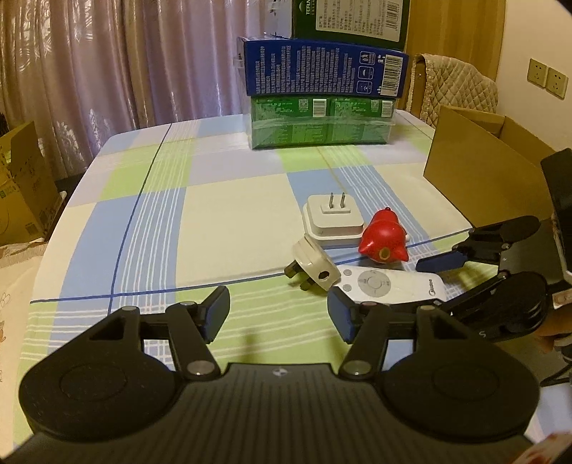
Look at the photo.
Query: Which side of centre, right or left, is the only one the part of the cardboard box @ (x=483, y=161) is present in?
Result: right
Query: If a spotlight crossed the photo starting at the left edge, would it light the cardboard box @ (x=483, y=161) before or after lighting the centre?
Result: after
